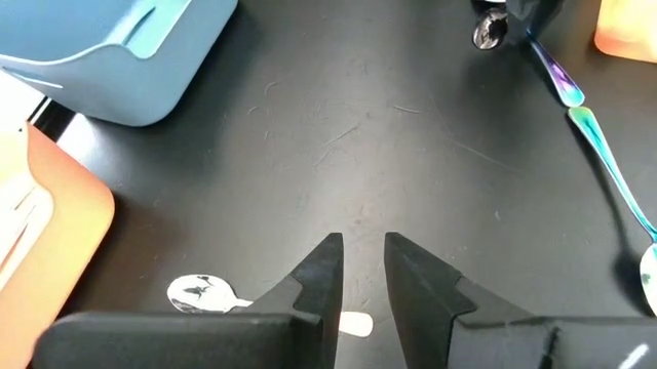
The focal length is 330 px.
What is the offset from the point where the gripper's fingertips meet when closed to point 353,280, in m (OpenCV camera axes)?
(0.009, 0.060, 0.175)

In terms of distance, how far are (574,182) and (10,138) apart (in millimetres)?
458

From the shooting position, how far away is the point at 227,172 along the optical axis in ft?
1.13

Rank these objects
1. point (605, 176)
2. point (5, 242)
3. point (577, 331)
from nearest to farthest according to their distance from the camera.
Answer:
1. point (577, 331)
2. point (5, 242)
3. point (605, 176)

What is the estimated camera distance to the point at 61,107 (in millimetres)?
413

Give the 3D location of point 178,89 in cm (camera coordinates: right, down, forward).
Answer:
(-17.1, -11.0, 36.8)

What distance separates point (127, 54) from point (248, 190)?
162mm

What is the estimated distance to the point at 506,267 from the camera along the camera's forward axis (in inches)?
10.83

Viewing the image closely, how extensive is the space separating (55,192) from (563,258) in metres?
0.41

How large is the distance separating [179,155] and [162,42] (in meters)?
0.11

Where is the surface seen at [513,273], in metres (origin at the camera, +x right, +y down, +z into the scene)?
(0.150, 0.070, 0.272)

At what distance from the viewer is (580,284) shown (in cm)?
26.3

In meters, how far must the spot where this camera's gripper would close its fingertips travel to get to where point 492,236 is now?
0.22

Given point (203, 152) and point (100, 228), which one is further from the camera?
point (203, 152)

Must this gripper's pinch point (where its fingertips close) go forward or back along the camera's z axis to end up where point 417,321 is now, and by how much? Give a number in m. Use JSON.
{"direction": "back", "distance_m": 0.034}

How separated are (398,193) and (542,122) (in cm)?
16.1

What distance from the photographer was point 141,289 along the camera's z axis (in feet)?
1.00

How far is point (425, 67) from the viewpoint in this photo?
36.9cm

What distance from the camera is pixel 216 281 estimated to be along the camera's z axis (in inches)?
11.44

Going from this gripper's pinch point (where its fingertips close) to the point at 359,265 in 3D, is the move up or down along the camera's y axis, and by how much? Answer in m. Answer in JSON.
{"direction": "down", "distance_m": 0.049}

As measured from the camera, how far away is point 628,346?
0.115 feet

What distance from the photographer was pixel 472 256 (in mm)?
282

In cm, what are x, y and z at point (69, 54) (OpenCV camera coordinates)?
(-32.4, -16.5, 40.6)

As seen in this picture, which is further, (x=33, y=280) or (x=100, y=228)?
(x=100, y=228)

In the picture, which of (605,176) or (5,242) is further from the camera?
(605,176)

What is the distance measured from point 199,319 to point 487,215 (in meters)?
0.30

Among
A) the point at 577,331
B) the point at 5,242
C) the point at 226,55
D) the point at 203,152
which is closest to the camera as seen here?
the point at 577,331
